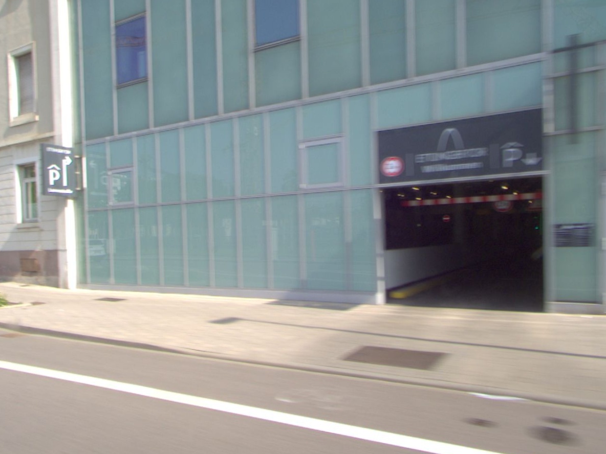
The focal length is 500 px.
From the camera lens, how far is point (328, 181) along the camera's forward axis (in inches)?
463

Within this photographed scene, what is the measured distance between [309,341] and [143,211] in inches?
332

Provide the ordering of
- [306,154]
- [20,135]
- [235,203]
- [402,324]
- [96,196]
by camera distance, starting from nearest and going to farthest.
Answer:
[402,324]
[306,154]
[235,203]
[96,196]
[20,135]

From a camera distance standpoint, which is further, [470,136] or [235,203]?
[235,203]

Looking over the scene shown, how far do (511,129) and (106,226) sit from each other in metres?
11.6

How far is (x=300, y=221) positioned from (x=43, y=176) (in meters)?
9.94

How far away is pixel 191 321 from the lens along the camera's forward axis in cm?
987

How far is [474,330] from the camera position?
846 centimetres

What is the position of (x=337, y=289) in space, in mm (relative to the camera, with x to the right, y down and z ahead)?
(785, 1387, 11597)

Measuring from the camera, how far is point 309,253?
11.9 m

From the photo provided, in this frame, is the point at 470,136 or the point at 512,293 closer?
the point at 470,136

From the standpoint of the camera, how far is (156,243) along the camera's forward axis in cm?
1429

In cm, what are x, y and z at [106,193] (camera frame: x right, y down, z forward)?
(-615, -102, 1536)

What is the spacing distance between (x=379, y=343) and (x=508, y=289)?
7674mm

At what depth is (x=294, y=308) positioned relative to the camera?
11.0 metres

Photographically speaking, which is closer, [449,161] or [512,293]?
[449,161]

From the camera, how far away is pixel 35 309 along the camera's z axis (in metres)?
11.7

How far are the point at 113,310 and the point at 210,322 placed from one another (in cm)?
297

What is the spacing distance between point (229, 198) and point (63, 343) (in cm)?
580

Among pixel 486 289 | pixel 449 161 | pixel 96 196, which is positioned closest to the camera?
pixel 449 161

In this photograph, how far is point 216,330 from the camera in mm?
8899

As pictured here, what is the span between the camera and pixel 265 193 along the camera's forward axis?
41.2 ft

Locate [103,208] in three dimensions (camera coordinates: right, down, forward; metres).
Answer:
(-6.28, -0.57, 15.42)
